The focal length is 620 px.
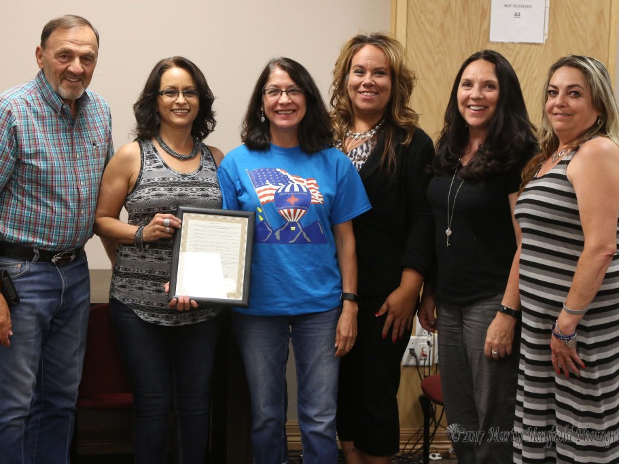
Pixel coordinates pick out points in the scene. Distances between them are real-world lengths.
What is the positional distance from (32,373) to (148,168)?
0.81 m

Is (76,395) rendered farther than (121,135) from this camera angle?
No

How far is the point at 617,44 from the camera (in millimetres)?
3349

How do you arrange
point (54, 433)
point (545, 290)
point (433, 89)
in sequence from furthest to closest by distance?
1. point (433, 89)
2. point (54, 433)
3. point (545, 290)

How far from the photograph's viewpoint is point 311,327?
2.16 meters

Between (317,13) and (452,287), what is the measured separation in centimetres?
185

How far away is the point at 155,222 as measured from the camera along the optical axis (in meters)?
2.09

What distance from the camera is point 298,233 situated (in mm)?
2115

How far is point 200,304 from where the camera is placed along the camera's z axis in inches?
82.8

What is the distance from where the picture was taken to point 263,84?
220 cm

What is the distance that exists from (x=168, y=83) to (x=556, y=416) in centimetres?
172

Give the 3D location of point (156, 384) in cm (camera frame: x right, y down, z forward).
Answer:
(-55, 54, 221)

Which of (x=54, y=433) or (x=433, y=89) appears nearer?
(x=54, y=433)

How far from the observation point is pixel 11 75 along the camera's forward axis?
3.14 m

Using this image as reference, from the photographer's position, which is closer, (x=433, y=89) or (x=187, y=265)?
(x=187, y=265)

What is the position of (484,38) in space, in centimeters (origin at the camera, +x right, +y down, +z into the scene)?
(87, -96, 308)

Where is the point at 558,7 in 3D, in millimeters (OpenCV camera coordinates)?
(1233, -1113, 3081)

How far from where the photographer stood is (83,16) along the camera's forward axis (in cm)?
316

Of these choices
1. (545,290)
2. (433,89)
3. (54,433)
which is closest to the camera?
(545,290)

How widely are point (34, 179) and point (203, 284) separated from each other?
0.67 m

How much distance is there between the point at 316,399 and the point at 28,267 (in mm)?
1083

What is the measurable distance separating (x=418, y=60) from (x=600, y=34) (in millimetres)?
911

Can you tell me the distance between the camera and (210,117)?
2.41 meters
